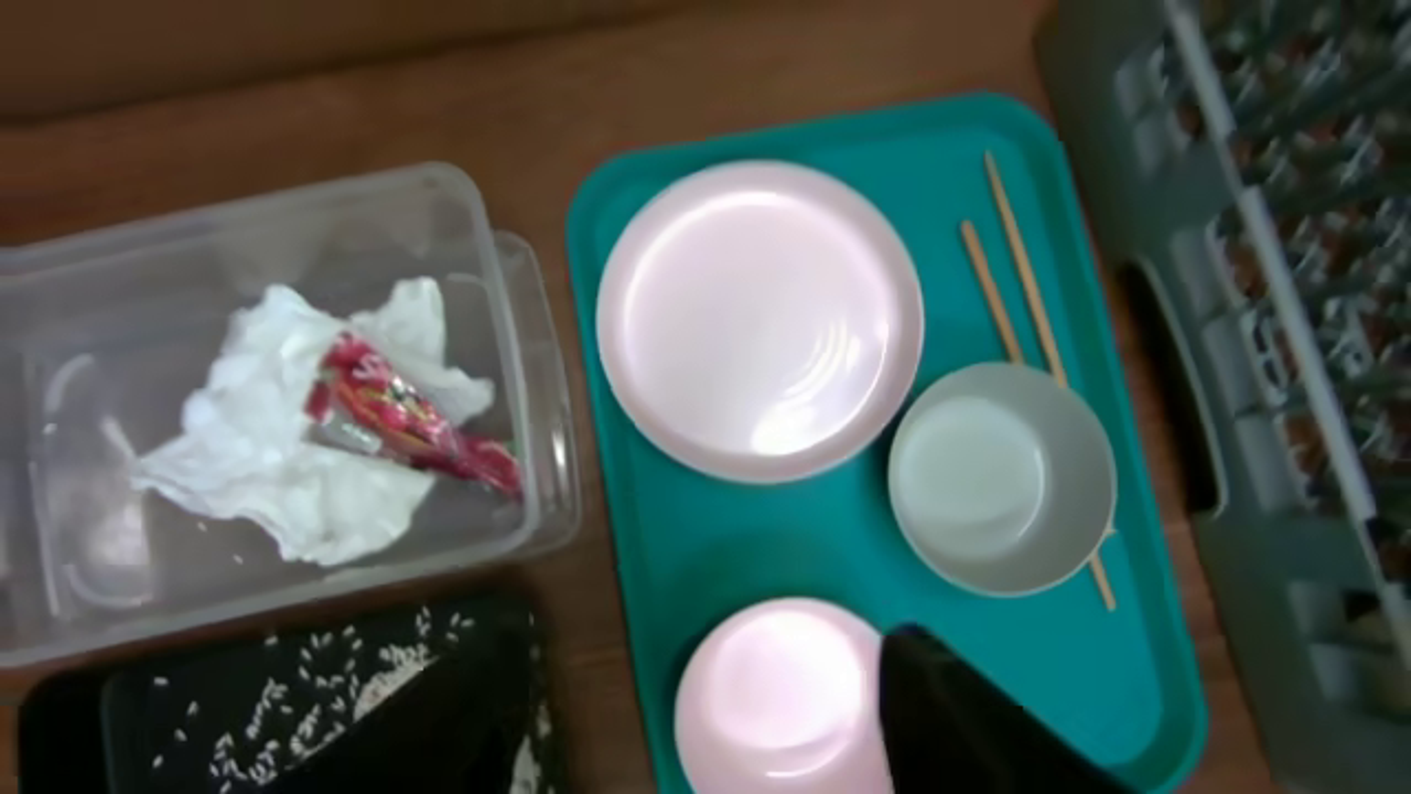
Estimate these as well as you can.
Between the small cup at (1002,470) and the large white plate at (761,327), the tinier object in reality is the small cup.
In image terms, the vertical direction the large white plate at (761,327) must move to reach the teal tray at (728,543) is down.
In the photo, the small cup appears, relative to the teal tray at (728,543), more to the right.
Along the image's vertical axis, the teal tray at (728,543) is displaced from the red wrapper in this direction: down.
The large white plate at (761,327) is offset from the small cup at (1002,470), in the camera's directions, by 0.14 m to the left, 0.08 m up and 0.01 m forward.
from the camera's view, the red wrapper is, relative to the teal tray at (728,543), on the left.
